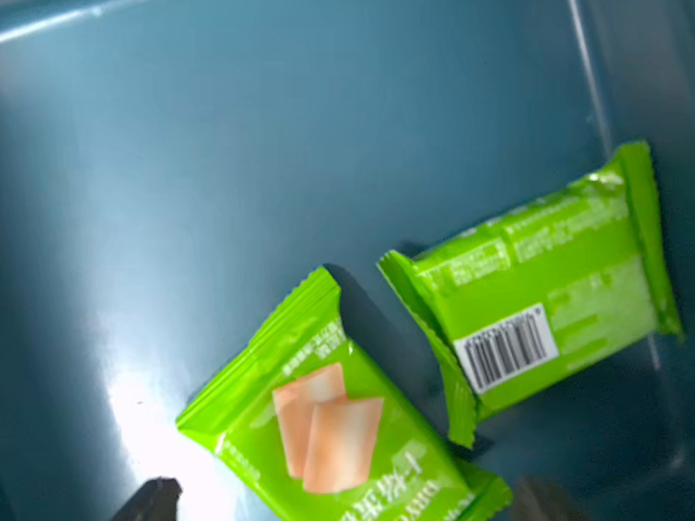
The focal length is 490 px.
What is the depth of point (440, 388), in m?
0.151
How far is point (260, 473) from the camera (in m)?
0.131
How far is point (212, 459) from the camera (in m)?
0.146
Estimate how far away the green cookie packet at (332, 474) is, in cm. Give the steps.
Physical size ~ 4.5 cm
Endpoints: (283, 520), (411, 404)
Size in pixels = sqrt((411 - 283)**2 + (520 - 404)**2) = 173 px
Depth = focal length * physical size / size in pixels = 490 * 4.5 / 173 = 12.7 cm
